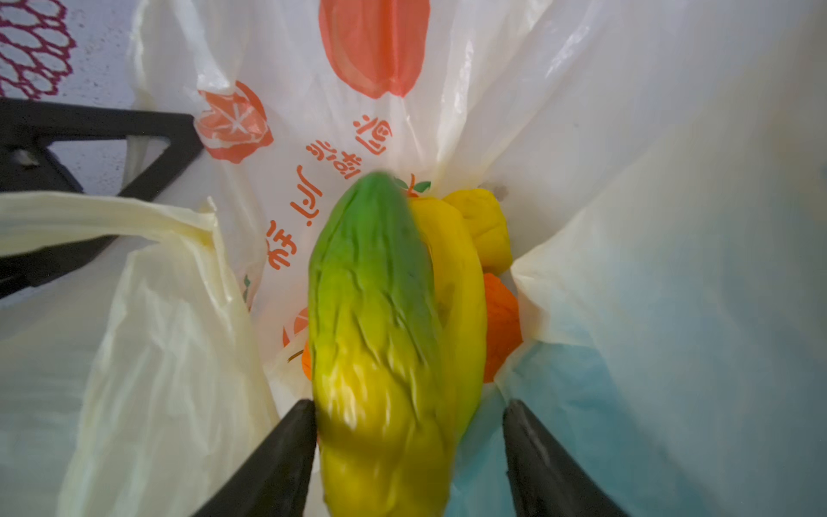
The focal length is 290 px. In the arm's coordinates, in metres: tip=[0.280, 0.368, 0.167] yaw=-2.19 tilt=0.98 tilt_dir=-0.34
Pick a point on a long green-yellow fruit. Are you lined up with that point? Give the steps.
Long green-yellow fruit: at (383, 384)
Going straight down, the gripper lands at: (407, 416)
Error right in the picture: about 0.002 m
Error up in the picture: about 0.008 m
Picture right, in the arm's axes = (cos(yaw), sin(yaw)) = (cos(-2.19), sin(-2.19)) = (-0.580, -0.814)
Picture up, in the arm's axes = (-sin(yaw), cos(yaw)) = (0.814, -0.580)
Move = error right * picture right + error up * picture up = 0.002 * (-0.580, -0.814) + 0.008 * (0.814, -0.580) = (0.005, -0.006) m
Goal = tip + move = (0.280, 0.368) + (0.005, -0.006) = (0.285, 0.362) m
Length of the move = sqrt(0.005^2 + (-0.006)^2) = 0.008 m
Lined up (within 0.02 m)? 0.008 < 0.02, so yes
